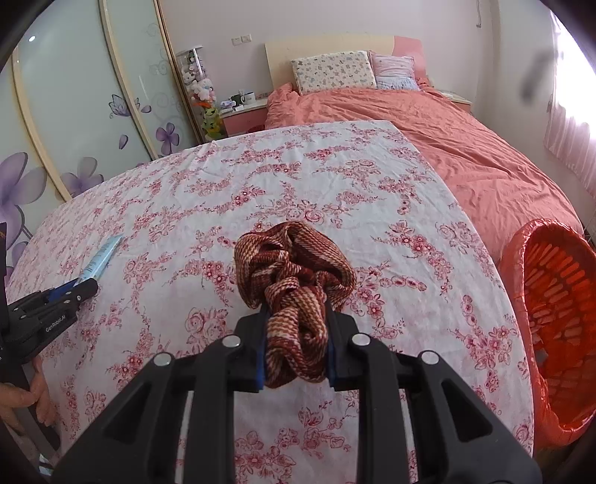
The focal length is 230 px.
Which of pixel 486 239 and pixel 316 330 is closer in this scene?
pixel 316 330

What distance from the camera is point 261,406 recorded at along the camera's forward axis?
0.105m

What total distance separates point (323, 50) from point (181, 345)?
2210 millimetres

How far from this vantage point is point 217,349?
6.9 cm

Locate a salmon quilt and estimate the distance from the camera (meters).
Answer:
(465, 148), 0.750 meters

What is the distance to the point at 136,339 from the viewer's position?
14.0 centimetres

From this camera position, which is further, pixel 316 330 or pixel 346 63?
pixel 346 63

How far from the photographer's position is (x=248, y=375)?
63 millimetres

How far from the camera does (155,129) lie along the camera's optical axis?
1357 mm

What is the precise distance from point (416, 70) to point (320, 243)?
240.2 centimetres

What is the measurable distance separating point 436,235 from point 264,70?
219.9cm

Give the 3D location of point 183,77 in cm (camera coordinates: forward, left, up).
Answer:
(146.1, 100.8, 148.5)

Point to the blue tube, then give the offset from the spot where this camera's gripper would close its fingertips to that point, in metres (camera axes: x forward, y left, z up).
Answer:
[101, 259], offset (0.069, 0.232, 0.018)

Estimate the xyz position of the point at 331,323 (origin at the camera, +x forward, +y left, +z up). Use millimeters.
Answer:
(90, -15, -33)

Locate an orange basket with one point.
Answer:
(558, 316)

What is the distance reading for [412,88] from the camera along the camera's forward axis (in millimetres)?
1455

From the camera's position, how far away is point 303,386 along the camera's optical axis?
0.363 feet

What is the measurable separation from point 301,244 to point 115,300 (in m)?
0.194

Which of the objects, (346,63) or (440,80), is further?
(440,80)

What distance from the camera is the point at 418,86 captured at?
1.488 m
